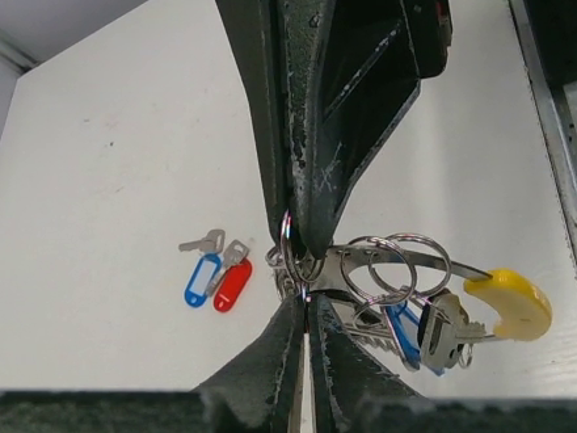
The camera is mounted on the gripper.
Along the approach direction, how far must the gripper still advance to reach the red tag (millimetres)? Digits only. Answer: 163
Along the approach direction, how far must the gripper still advance to reach the blue-tagged key located at (209, 265) (millimetres)? Digits only. Answer: 188
How far must the arm move sideways so the gripper is aligned with the blue-tagged key located at (209, 265) (millimetres)? Digits only. Count left as positive. Answer: 90
Give the horizontal offset in the image from the fingertips to the red tag. Use millimetres. Digits only. Use signs: + is left. Answer: 66
